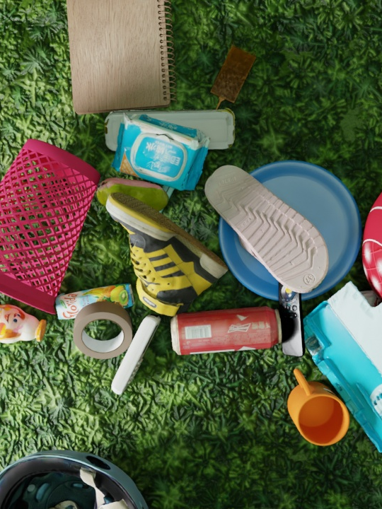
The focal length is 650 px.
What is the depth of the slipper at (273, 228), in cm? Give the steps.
Edges: (213, 171), (322, 280)
Real span across the view ≈ 23.6 cm
Span in the image = √((322 - 213)² + (280 - 171)²) = 154 px
Depth = focal length · real span / span in the image = 650 · 23.6 / 154 = 99.6 cm
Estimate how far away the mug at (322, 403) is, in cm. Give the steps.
Edges: (293, 370), (348, 426)
Real span across the view ≈ 12.1 cm
Span in the image = √((348 - 293)² + (426 - 370)²) = 78 px
Depth = focal length · real span / span in the image = 650 · 12.1 / 78 = 100.8 cm
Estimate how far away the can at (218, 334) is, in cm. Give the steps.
Edges: (171, 334), (280, 326)
Real span across the view ≈ 17.4 cm
Span in the image = √((280 - 171)² + (334 - 326)²) = 109 px
Depth = focal length · real span / span in the image = 650 · 17.4 / 109 = 103.8 cm
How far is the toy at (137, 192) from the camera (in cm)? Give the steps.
Edges: (96, 189), (168, 197)
Real span across the view ≈ 11.3 cm
Span in the image = √((168 - 96)² + (197 - 189)²) = 72 px
Depth = focal length · real span / span in the image = 650 · 11.3 / 72 = 102.0 cm
